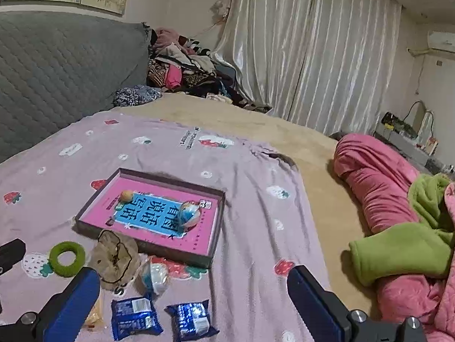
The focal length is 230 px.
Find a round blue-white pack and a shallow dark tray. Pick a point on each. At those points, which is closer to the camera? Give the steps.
Round blue-white pack: pixel (155, 277), depth ≈ 33.7 cm
Shallow dark tray: pixel (213, 240), depth ≈ 48.2 cm
Comparison: 33.7 < 48.2
Answer: round blue-white pack
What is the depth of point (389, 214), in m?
0.502
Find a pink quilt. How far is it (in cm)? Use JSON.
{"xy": [382, 181], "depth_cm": 61.0}
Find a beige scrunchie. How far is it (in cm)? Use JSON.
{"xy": [116, 259], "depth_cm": 38.1}
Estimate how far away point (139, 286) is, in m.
0.366
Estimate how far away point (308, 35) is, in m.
1.827
